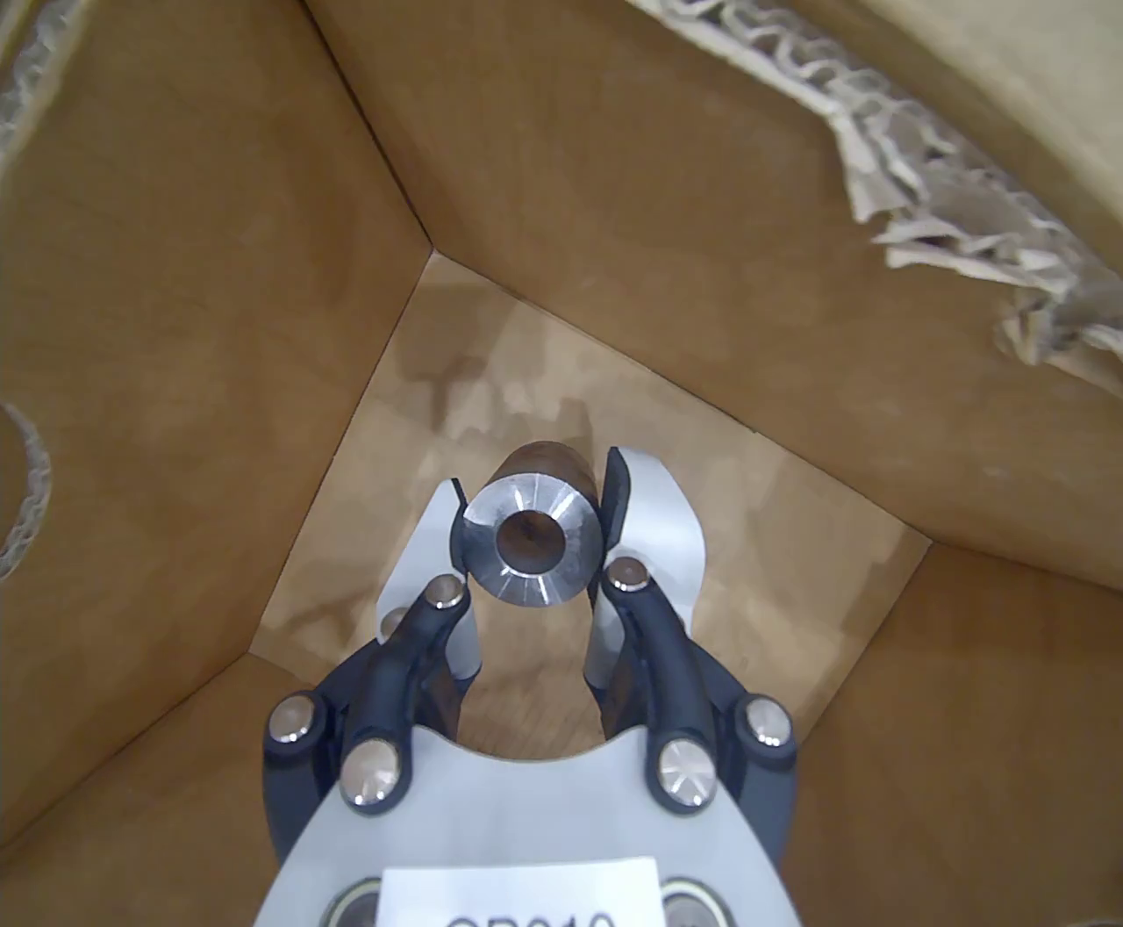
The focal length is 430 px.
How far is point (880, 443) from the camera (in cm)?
13.6
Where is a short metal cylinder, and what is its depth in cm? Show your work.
Pixel: (531, 535)
Endpoints: (464, 524), (598, 524)
Size in the image = 598 - 464 = 134 px
Actual size ≈ 3.4 cm
Distance = focal length × actual size / size in the image = 430 × 3.4 / 134 = 10.9 cm
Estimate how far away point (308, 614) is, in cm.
21.2
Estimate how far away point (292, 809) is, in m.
0.062
